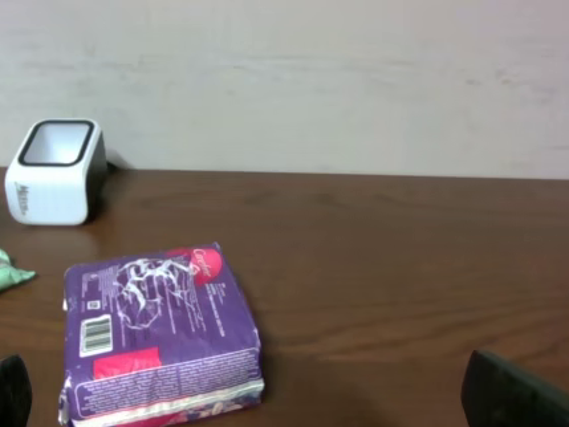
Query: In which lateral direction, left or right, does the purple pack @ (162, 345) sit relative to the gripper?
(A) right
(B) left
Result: B
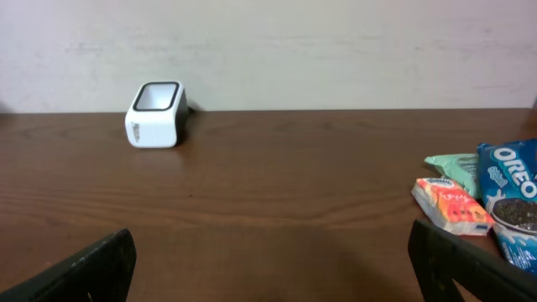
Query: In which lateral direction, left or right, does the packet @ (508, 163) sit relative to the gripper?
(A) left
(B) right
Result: B
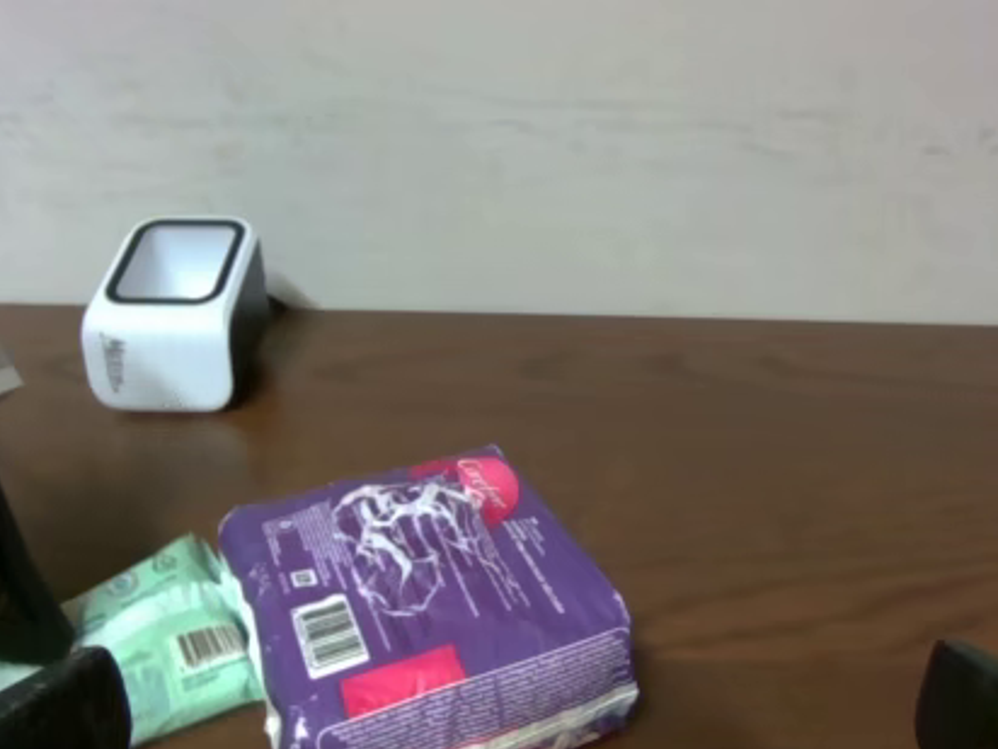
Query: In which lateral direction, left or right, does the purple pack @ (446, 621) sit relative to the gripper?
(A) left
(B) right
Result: A
